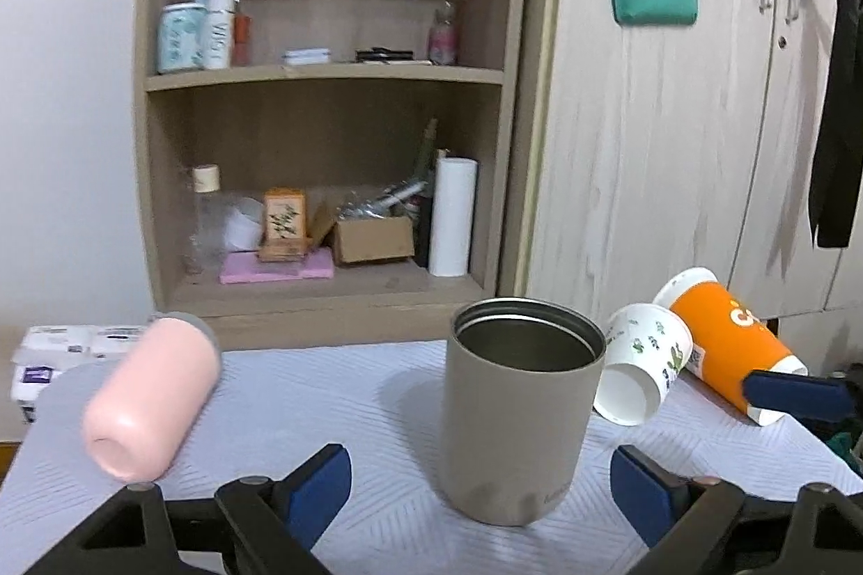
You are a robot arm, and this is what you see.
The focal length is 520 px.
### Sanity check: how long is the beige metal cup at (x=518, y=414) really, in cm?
Estimated 11.8 centimetres.

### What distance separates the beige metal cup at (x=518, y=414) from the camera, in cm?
Its depth is about 22.2 centimetres.

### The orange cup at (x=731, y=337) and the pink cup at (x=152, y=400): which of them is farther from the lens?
The orange cup, I'd say.

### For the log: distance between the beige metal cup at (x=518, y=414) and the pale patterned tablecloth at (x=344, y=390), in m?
About 0.177 metres, straight-line.

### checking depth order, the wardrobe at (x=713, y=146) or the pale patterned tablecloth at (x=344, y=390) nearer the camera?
I'd say the pale patterned tablecloth.

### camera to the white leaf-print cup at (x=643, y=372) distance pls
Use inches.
Maybe 13.0 inches.

